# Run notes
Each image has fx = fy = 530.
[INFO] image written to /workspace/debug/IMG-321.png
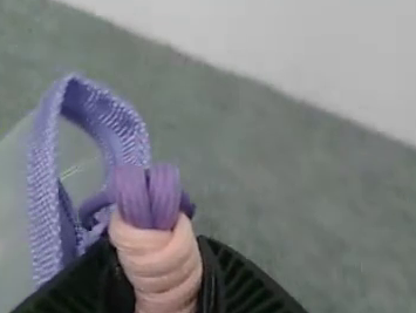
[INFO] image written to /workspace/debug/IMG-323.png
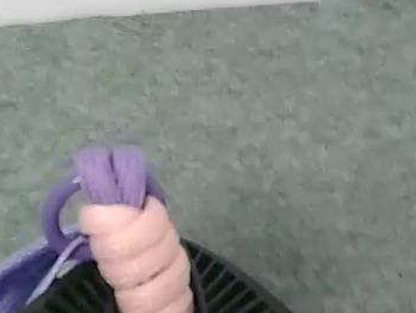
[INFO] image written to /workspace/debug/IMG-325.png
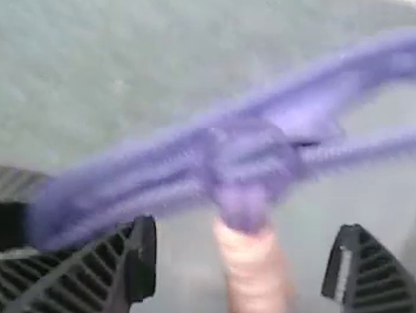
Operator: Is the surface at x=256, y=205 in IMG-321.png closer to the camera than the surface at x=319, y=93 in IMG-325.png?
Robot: no
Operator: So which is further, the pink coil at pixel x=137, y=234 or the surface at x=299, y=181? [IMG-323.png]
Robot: the surface at x=299, y=181
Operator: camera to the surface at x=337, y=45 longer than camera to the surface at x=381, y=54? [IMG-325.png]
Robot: yes
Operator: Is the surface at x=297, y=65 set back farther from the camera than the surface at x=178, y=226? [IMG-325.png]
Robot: yes
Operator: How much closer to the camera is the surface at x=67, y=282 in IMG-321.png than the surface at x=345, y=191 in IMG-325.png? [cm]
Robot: 25.5 centimeters
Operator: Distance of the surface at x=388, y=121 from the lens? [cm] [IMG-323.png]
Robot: 38.9 centimeters
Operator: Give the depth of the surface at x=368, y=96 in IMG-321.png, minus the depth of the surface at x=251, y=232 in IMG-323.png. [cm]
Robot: 16.1 centimeters
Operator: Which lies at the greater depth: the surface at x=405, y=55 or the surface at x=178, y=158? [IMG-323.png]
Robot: the surface at x=405, y=55
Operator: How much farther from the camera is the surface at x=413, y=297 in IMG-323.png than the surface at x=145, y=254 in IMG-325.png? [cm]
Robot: 19.3 centimeters
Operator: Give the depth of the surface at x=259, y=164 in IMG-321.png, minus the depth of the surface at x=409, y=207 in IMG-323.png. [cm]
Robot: 7.3 centimeters
